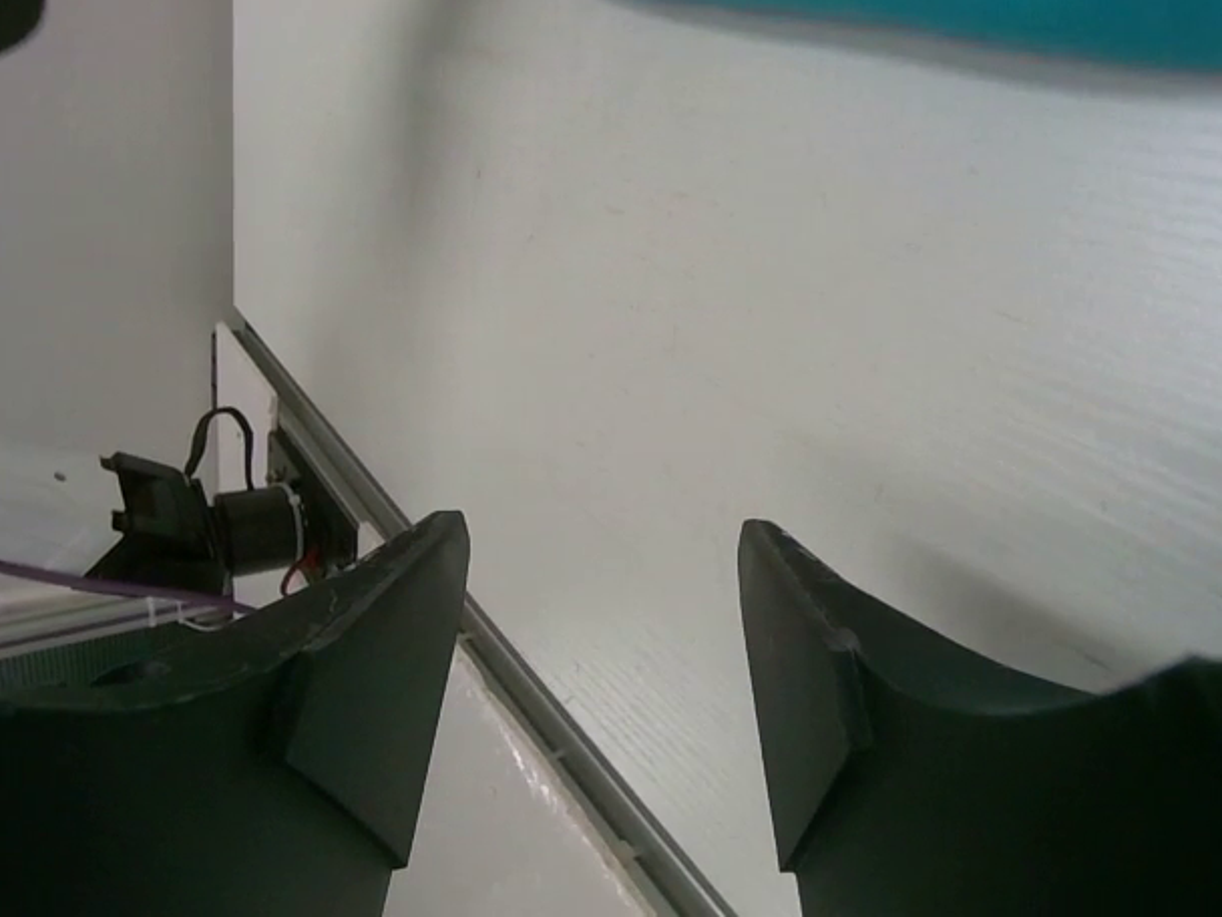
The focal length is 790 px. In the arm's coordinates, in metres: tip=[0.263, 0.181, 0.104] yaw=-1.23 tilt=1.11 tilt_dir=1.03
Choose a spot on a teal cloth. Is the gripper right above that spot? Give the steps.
Teal cloth: pixel (1198, 11)
Where the gripper would land: (891, 486)
Error right in the image ≈ 0.064 m
Error up in the image ≈ 0.096 m
Image right, in the arm's axes = (cos(yaw), sin(yaw)) = (cos(-1.23), sin(-1.23)) = (0.334, -0.942)
Image up, in the arm's axes = (-sin(yaw), cos(yaw)) = (0.942, 0.334)
Move = error right × image right + error up × image up = 0.064 × (0.334, -0.942) + 0.096 × (0.942, 0.334) = (0.112, -0.028) m
Target = tip + move = (0.263, 0.181) + (0.112, -0.028) = (0.375, 0.153) m
Distance to move = √(0.112² + (-0.028)²) = 0.115 m
Lined up (within 0.02 m)? 0.115 ≥ 0.02, so no
